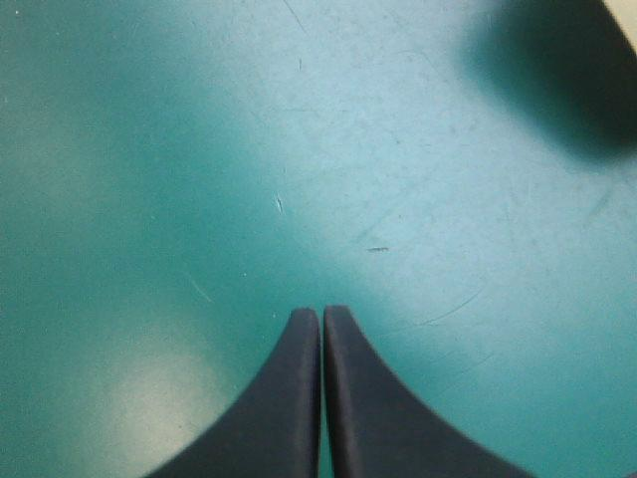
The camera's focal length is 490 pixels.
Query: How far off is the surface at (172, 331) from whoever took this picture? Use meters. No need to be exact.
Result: Seen from the camera, the surface at (172, 331) lies at a depth of 0.22 meters.
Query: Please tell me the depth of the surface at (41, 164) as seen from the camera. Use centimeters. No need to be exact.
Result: The depth of the surface at (41, 164) is 24 centimeters.
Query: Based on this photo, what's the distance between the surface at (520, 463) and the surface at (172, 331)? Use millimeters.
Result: The estimated distance from the surface at (172, 331) to the surface at (520, 463) is 157 millimeters.
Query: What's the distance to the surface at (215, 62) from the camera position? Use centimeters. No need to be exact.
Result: In this image, the depth of the surface at (215, 62) is roughly 24 centimeters.
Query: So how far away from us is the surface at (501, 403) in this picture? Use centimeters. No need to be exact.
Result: Measured from the camera, the surface at (501, 403) is 21 centimeters away.
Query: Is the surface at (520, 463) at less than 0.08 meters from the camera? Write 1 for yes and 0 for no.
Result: 0
